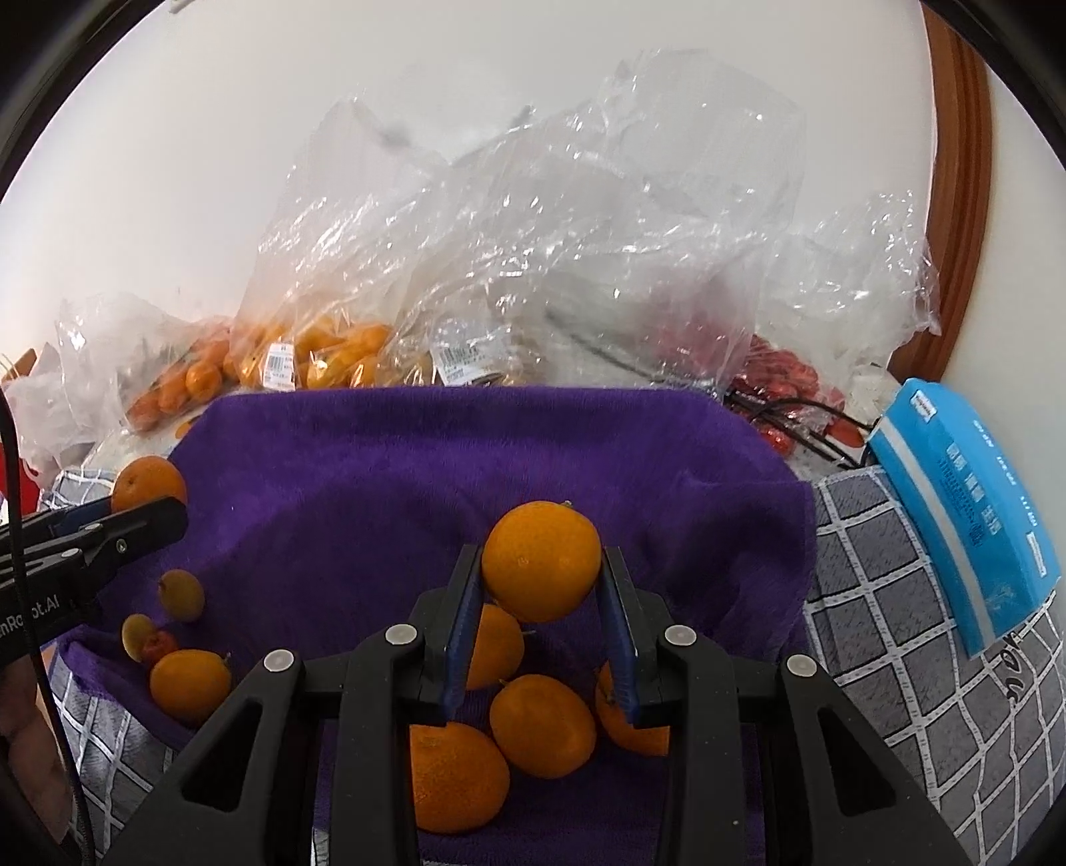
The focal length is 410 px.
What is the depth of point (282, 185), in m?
0.258
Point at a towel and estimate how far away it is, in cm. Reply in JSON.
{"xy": [433, 479], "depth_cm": 20.8}
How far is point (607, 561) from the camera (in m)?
0.106
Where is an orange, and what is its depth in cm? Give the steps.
Position in the image: (540, 561)
Opposite edges: (504, 609), (577, 511)
Size in the image = sqrt((577 - 504)^2 + (609 - 511)^2) = 122 px
True size ≈ 3.2 cm
Depth = focal length * true size / size in the image = 410 * 3.2 / 122 = 10.8 cm
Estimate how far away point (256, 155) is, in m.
0.233
